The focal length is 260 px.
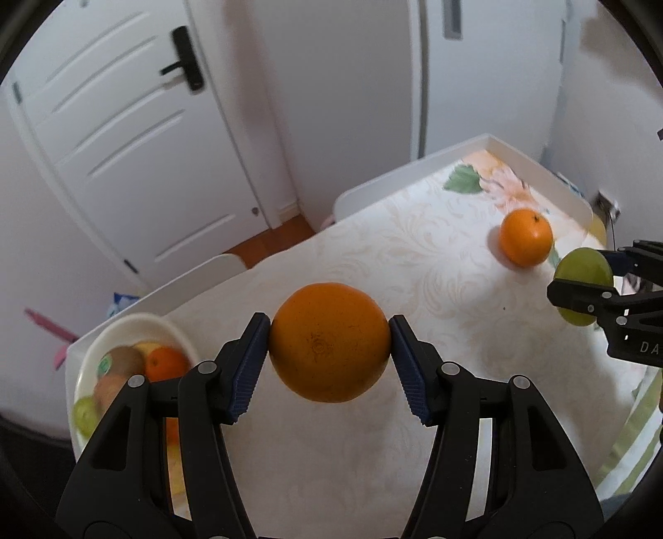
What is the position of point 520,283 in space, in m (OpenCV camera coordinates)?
(0.181, 0.028, 0.194)

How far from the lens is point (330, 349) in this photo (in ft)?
0.30

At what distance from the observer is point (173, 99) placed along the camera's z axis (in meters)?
0.67

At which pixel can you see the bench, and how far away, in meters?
[373, 265], 0.232 meters

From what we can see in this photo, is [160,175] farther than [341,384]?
Yes

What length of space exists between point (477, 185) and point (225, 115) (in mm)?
927

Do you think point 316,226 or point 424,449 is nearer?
point 424,449

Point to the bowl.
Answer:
(95, 353)

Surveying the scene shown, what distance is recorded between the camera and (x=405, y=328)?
10.1 cm

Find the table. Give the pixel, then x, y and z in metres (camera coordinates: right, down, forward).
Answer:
(414,257), at (0.080, 0.003, 0.232)

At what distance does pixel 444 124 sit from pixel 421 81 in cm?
9.5

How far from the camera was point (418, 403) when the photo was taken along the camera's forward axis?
0.227 ft

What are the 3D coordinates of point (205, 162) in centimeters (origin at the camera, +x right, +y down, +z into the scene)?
(-51.5, -37.9, 92.0)

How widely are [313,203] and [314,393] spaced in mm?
1007

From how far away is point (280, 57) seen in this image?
56.3 cm

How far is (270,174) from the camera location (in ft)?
3.71

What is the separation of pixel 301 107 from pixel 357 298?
69.2 cm

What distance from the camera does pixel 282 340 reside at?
9.9 centimetres

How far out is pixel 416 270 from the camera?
0.732 ft

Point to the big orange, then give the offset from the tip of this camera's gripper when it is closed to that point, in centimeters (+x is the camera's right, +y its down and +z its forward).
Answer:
(330, 342), offset (0.0, -0.1, -3.7)

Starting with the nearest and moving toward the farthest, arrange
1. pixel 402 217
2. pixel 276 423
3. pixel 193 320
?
pixel 276 423
pixel 193 320
pixel 402 217
